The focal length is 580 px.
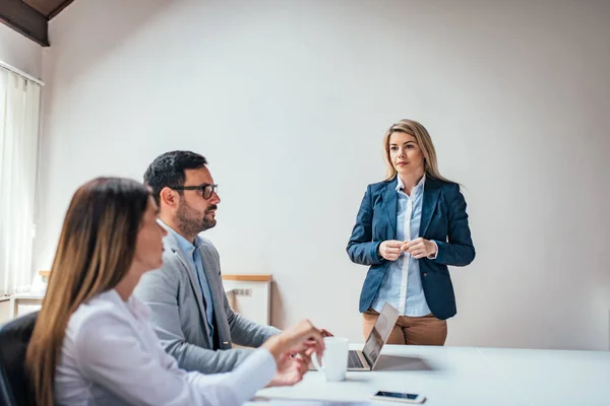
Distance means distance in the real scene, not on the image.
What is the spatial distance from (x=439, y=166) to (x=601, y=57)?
1192 mm

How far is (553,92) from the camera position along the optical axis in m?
3.61

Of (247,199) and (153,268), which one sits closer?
(153,268)

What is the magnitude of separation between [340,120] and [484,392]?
2528 millimetres

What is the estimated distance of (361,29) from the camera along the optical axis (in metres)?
3.75

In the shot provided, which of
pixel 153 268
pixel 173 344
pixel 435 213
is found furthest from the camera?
pixel 435 213

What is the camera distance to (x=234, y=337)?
6.16ft

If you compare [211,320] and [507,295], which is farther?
[507,295]

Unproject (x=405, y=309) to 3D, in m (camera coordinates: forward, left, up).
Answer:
(2.28, -0.39, -0.41)

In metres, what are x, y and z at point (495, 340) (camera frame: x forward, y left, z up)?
(3.56, -1.16, -0.84)

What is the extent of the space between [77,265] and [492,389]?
40.2 inches

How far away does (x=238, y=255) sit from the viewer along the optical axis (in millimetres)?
3744

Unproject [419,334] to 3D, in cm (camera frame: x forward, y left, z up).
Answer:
(227, -44, -51)

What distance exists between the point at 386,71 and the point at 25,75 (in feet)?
7.41

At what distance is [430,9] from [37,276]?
307 cm

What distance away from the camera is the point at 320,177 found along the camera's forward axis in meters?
3.73

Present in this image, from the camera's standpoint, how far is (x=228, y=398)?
110cm

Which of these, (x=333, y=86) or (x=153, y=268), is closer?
(x=153, y=268)

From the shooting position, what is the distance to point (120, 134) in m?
3.87

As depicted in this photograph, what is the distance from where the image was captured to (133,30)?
12.8ft

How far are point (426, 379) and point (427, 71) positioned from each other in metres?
2.55

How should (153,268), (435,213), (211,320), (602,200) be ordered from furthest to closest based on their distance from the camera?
1. (602,200)
2. (435,213)
3. (211,320)
4. (153,268)

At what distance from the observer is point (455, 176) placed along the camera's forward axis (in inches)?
143
